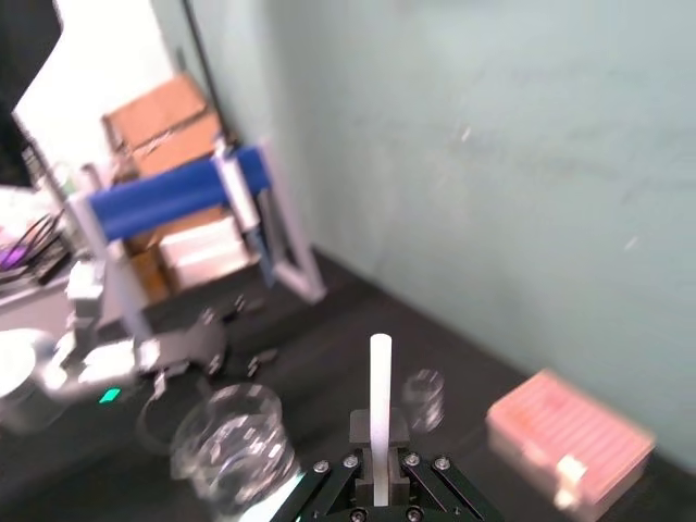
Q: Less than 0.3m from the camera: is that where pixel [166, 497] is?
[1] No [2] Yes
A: [1] No
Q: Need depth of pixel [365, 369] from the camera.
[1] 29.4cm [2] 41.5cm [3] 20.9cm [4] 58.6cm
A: [4] 58.6cm
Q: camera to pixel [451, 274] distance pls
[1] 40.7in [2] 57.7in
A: [1] 40.7in
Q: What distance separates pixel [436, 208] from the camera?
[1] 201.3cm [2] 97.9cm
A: [2] 97.9cm
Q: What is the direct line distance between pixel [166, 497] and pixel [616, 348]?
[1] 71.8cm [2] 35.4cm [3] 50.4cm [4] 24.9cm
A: [1] 71.8cm
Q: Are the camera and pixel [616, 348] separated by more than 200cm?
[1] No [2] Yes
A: [1] No
